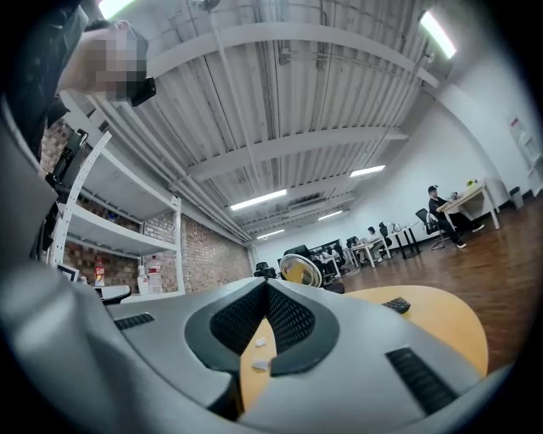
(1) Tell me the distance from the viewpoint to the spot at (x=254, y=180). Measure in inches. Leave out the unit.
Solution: 109.7
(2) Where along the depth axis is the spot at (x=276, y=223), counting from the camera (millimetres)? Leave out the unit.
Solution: 4789
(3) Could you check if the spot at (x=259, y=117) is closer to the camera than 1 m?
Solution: no
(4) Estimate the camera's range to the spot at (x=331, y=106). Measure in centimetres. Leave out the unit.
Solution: 157.8
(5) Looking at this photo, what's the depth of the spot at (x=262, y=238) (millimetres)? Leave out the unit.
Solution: 4943
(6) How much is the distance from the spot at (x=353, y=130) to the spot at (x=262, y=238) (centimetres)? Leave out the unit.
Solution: 436.6
